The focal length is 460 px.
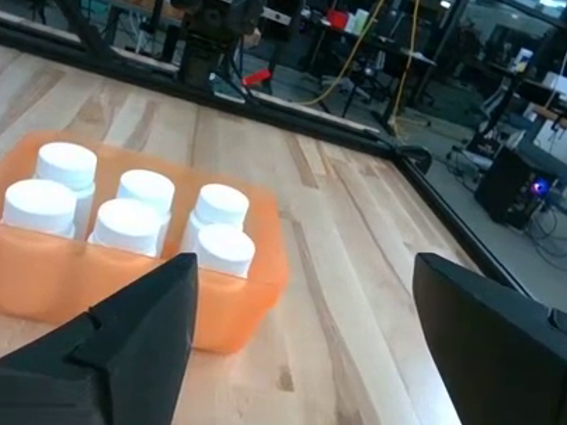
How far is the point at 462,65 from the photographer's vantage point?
13.134ft

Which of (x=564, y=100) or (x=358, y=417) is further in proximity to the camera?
(x=564, y=100)

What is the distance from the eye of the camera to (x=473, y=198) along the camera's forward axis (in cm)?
356.6

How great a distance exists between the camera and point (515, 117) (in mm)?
3669

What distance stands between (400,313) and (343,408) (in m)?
0.136

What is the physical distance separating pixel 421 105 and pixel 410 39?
0.652 metres

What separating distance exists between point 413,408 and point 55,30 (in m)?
0.718

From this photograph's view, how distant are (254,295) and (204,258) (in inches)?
1.39

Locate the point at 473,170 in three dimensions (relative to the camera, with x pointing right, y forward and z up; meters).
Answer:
(1.574, 3.815, 0.350)

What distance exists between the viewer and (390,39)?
12.417 feet

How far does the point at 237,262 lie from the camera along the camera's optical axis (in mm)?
250

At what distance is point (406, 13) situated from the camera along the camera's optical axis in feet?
12.238

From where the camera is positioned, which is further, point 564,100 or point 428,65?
point 428,65

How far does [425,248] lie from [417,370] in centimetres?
21.7

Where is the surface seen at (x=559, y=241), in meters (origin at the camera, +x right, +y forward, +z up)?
(1.986, 3.331, -0.212)

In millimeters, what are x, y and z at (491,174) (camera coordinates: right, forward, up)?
(1561, 3453, 285)

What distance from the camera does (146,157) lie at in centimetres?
34.1

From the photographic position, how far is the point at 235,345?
0.957 feet

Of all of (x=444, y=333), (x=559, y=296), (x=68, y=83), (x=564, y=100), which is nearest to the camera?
(x=444, y=333)

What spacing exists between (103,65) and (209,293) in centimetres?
54.3

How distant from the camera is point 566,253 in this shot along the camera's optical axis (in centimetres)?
320.1

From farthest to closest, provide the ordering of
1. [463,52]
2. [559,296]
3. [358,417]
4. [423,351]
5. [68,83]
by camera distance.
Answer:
[463,52]
[559,296]
[68,83]
[423,351]
[358,417]

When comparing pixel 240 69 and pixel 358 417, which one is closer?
pixel 358 417
